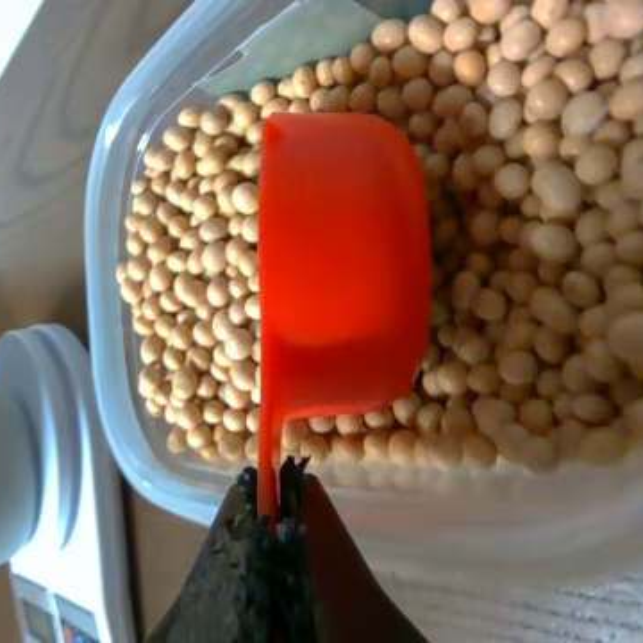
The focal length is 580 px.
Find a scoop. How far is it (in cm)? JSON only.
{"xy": [343, 211], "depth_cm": 9.8}
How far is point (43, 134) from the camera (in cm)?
41.9
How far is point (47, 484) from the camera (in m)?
0.307
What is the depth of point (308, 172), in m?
0.100
